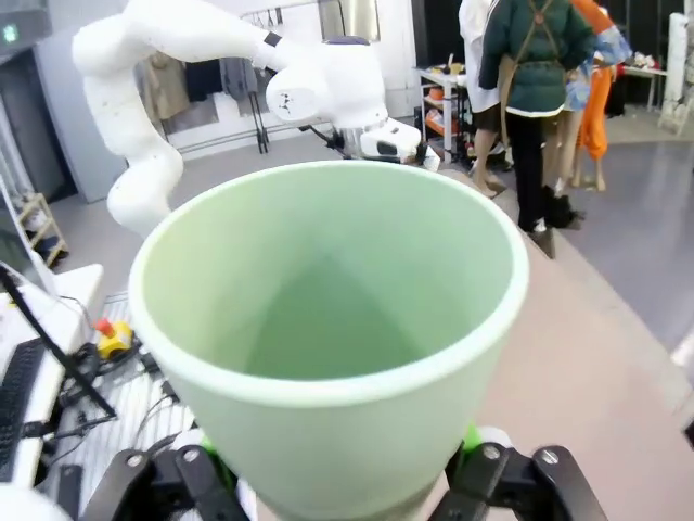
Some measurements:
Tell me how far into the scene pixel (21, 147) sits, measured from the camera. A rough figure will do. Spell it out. Eleven feet
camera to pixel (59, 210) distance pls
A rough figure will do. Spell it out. Twelve feet
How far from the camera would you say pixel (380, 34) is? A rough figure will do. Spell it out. Eleven feet
